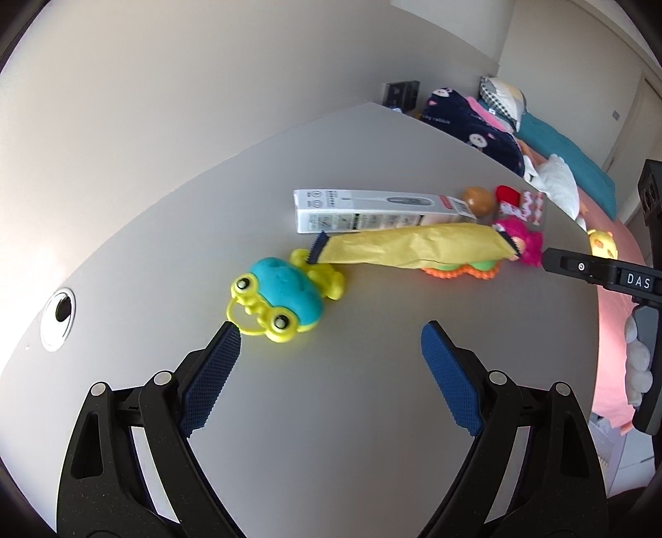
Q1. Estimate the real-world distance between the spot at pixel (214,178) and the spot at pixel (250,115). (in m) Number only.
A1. 0.089

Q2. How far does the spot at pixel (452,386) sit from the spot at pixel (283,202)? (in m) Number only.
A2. 0.202

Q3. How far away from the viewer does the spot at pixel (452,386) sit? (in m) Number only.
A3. 0.077

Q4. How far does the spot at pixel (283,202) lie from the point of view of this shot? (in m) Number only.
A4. 0.229

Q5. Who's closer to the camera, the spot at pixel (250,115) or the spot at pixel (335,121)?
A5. spot at pixel (250,115)

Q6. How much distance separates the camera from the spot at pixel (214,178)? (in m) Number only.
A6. 0.244

